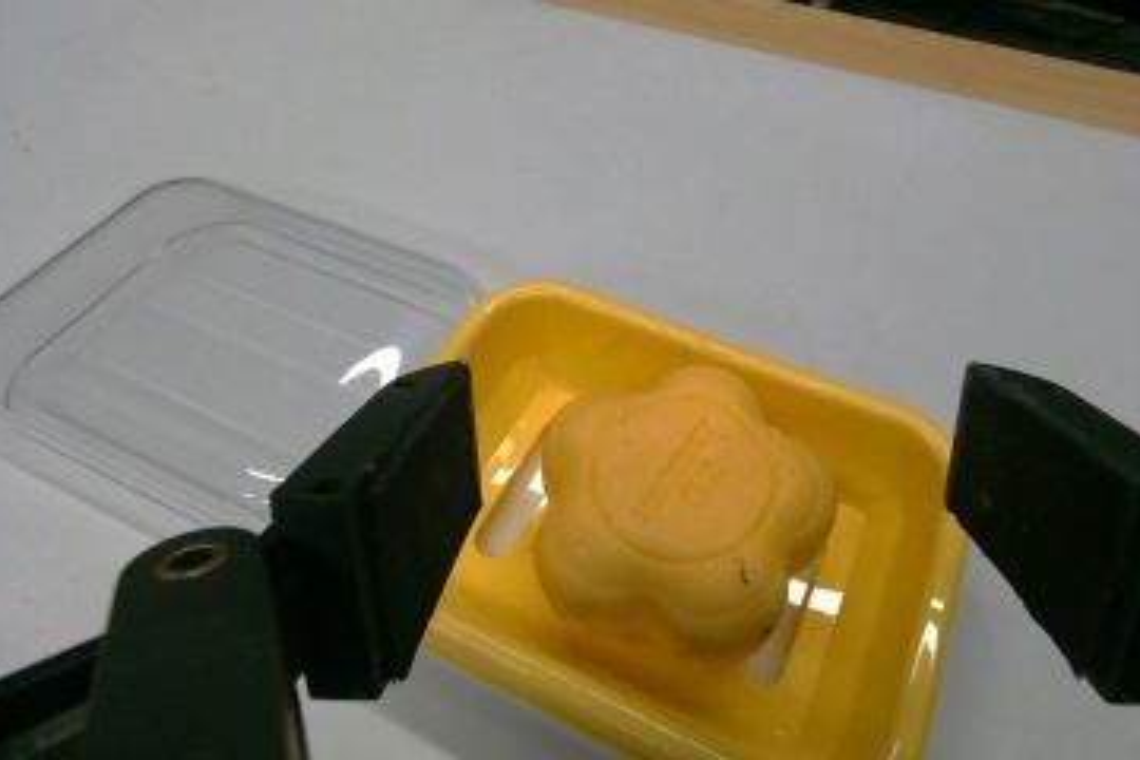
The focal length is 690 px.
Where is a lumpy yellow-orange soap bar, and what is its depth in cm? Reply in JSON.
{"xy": [691, 514], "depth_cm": 13.4}
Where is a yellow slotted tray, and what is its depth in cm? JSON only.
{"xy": [555, 343], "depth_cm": 18.9}
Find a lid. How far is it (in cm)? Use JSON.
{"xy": [213, 324], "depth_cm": 21.8}
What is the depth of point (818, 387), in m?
0.165
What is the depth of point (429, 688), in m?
0.158
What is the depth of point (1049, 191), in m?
0.264
